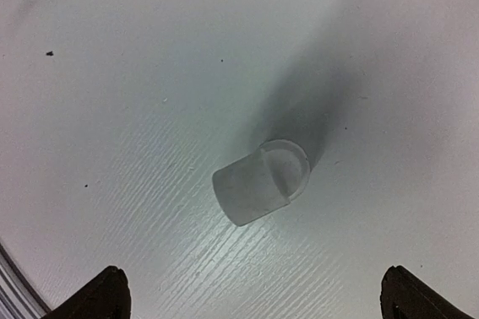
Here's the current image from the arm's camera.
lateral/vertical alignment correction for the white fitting It needs 3 millimetres left and 5 millimetres up.
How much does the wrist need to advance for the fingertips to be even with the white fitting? 57 millimetres along the approach axis.
